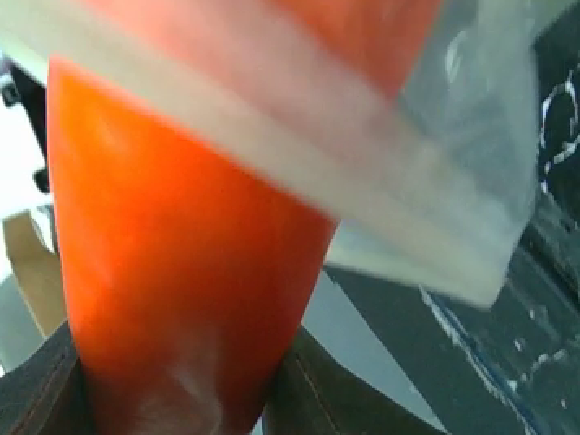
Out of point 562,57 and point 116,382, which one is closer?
point 116,382

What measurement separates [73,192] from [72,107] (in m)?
0.012

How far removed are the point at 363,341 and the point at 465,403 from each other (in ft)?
0.245

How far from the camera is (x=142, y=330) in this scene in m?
0.095

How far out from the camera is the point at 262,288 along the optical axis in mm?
92

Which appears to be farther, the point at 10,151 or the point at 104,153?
the point at 10,151

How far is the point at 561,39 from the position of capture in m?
0.277

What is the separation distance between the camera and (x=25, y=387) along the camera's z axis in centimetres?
9.2

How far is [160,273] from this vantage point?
0.282ft

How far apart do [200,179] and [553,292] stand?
27.3 cm

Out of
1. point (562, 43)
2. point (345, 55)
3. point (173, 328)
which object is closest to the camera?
point (345, 55)

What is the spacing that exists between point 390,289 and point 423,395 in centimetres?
6.3

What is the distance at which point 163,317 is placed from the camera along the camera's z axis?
0.092 meters

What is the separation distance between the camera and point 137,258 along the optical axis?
85 millimetres

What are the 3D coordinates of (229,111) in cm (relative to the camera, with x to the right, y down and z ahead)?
(-0.6, -1.1, 7.1)

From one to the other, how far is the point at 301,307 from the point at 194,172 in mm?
37

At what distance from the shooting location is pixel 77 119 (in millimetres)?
76

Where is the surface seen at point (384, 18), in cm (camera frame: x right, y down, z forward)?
(0.9, -1.9, 7.0)

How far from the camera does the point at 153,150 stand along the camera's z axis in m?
0.075

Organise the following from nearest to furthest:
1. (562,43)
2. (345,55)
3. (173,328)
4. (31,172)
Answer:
(345,55) → (173,328) → (562,43) → (31,172)

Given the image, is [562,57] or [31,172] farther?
[31,172]

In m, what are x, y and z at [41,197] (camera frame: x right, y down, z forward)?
(-0.122, -0.010, 0.333)

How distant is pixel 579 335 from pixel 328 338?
7.02 inches
